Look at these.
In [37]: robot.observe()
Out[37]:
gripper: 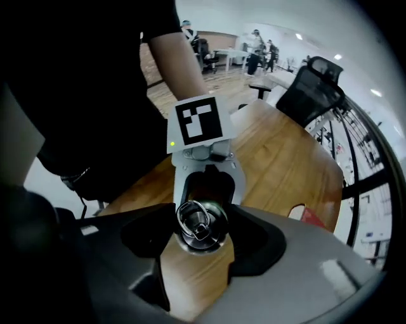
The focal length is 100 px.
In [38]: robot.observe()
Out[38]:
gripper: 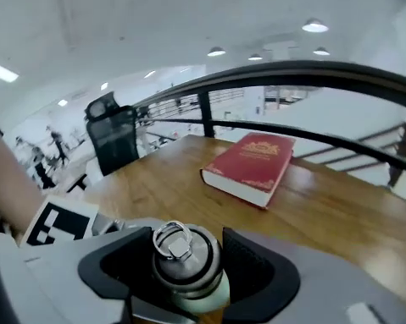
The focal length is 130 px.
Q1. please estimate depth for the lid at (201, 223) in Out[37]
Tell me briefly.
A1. About 7.8 cm from the camera.

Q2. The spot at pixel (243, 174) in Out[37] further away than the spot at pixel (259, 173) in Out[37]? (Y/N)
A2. N.

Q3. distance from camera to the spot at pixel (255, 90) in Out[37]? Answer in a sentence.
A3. I'd say 184.7 cm.

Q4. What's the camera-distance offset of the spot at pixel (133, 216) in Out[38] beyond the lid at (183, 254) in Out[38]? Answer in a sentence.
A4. Depth difference is 20.1 cm.

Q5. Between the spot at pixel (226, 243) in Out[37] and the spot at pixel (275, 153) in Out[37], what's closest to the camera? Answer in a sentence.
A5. The nearer one is the spot at pixel (226, 243) in Out[37].

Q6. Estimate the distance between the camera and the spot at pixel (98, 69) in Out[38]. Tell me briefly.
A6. 227.9 cm from the camera.

